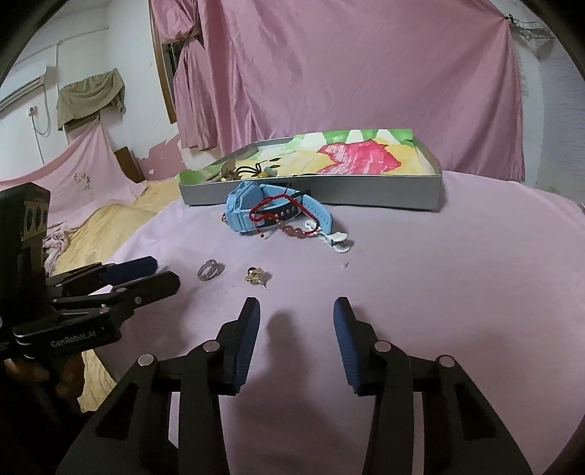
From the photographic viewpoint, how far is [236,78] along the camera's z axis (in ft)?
2.882

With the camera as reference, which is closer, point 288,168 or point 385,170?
point 385,170

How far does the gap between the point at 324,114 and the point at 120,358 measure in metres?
1.067

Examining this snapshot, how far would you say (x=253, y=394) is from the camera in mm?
97

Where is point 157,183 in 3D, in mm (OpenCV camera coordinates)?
(-1287, -593, 1786)

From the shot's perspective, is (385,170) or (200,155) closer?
(385,170)

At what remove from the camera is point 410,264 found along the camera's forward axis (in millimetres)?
149

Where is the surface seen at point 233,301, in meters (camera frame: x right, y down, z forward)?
(-0.043, 0.039, 0.152)

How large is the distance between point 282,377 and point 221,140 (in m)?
1.205

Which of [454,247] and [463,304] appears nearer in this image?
[463,304]

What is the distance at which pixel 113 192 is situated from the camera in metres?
1.659

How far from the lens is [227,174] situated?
0.936 feet

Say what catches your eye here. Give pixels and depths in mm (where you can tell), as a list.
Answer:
- white clip [338, 243]: 180 mm
- red bracelet [288, 216]

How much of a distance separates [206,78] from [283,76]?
0.709 meters

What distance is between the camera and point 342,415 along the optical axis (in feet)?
0.267

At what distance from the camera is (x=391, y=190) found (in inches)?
7.63

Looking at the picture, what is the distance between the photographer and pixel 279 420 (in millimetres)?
84

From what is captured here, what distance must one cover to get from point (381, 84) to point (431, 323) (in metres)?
1.014
